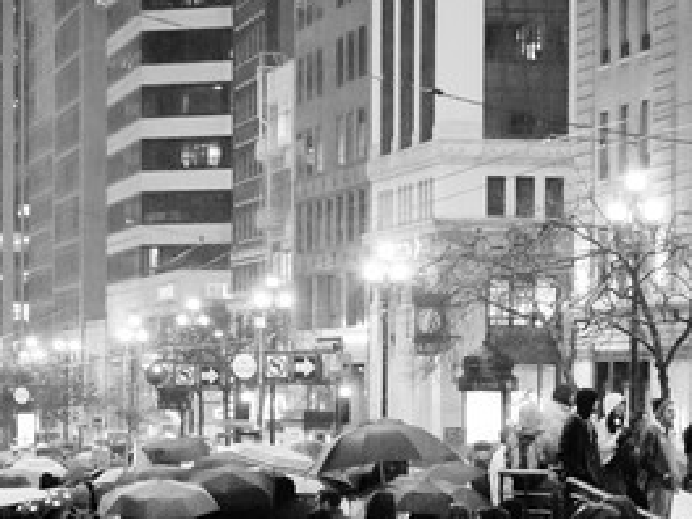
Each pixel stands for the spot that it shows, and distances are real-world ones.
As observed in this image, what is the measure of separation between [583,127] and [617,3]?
3835 millimetres

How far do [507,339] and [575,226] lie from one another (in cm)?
1408

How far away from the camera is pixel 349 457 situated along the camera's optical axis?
2738 cm

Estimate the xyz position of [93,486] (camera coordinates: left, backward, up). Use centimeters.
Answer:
(270, -2729, -243)

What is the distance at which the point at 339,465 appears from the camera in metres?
27.5

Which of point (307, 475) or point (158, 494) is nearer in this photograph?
point (158, 494)

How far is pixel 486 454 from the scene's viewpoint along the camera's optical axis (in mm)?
37997

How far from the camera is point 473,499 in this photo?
22.1 meters

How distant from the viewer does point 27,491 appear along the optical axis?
26.8 metres

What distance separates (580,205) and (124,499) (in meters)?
56.8

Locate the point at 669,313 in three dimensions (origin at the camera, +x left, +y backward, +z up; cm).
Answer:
(-863, -6712, -144)

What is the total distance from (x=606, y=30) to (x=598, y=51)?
30.5 inches

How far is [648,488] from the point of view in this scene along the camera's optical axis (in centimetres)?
2480

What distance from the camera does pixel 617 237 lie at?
5961cm

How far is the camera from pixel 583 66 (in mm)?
78264

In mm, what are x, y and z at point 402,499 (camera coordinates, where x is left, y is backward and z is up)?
(-512, -23028, -2184)

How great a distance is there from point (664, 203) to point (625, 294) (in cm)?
893

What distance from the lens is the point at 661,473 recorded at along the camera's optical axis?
2490cm

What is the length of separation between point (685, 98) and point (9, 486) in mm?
42103
